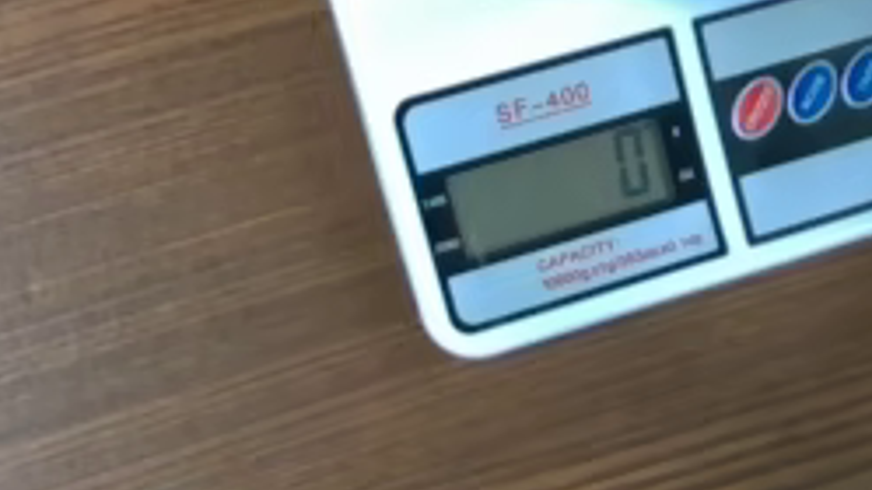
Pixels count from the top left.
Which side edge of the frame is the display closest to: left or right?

right

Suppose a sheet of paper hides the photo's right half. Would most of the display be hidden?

yes

